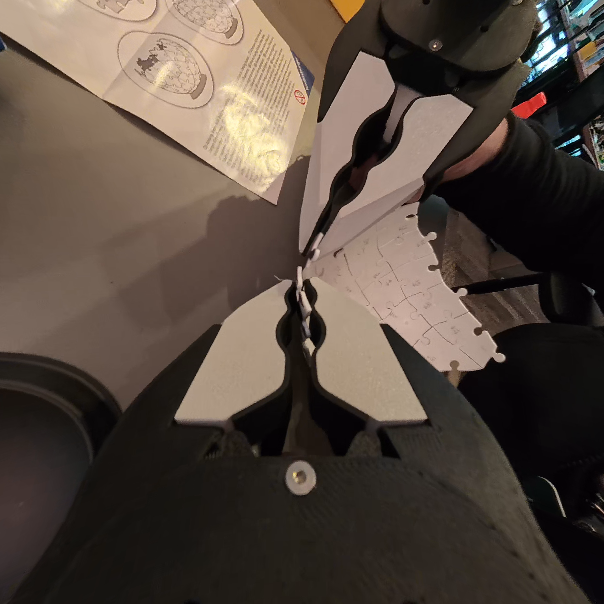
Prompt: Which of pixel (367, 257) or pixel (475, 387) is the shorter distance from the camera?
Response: pixel (367, 257)

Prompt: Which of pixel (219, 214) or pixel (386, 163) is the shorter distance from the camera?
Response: pixel (386, 163)

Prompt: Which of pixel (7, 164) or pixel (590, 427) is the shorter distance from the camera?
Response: pixel (7, 164)

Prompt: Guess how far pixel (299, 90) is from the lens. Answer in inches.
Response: 8.4

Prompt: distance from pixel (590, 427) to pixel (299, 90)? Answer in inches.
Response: 13.9

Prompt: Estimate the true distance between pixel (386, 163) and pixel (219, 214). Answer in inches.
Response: 3.8

